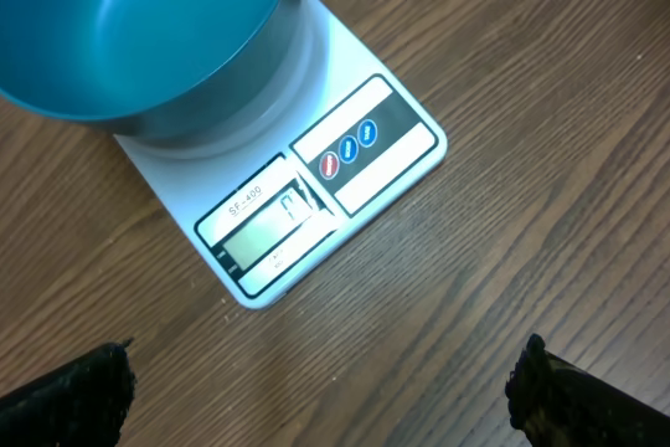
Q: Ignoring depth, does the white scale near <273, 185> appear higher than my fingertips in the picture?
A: Yes
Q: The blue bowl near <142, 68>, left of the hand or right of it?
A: Left
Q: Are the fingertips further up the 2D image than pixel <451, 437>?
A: Yes
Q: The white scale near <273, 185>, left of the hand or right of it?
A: Left
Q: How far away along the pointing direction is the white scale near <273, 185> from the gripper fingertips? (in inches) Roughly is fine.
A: 6 inches
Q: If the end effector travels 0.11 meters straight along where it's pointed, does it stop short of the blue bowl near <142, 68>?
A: Yes
